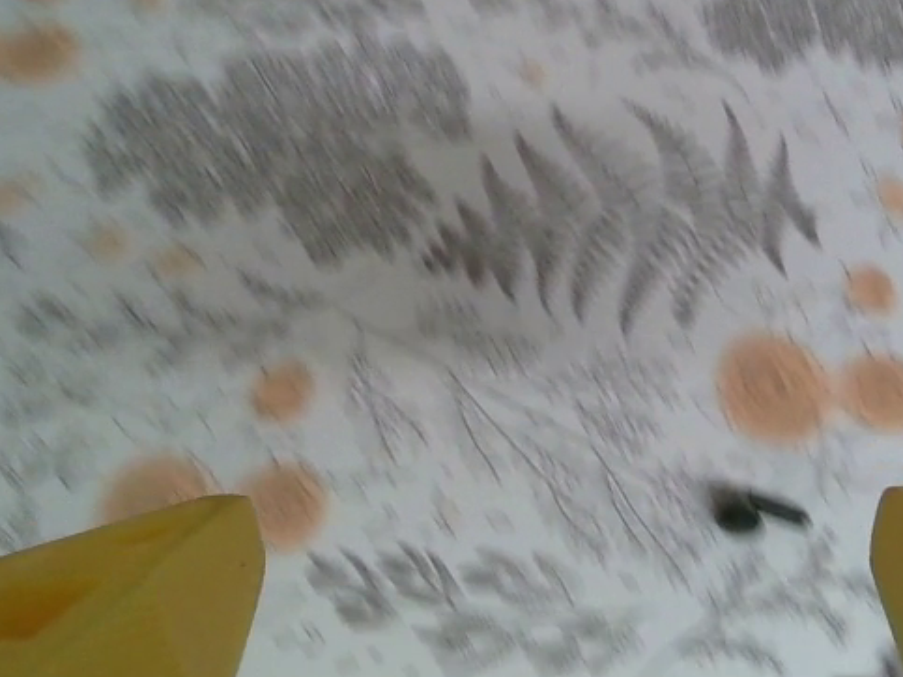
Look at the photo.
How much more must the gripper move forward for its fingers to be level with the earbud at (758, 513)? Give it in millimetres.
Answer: 113mm
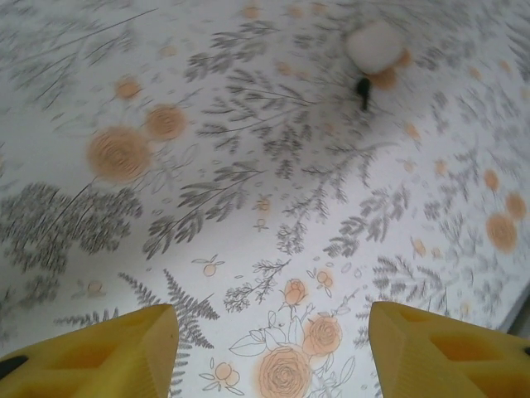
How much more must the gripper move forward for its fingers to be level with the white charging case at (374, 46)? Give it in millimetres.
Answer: 274mm
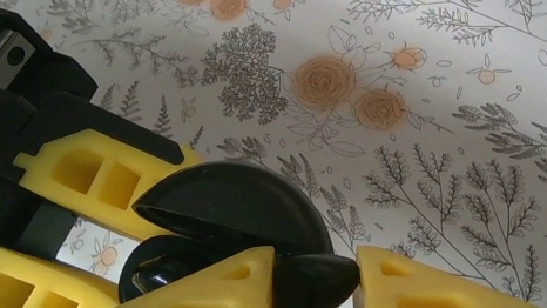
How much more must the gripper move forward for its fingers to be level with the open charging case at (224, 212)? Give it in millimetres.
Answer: 9mm
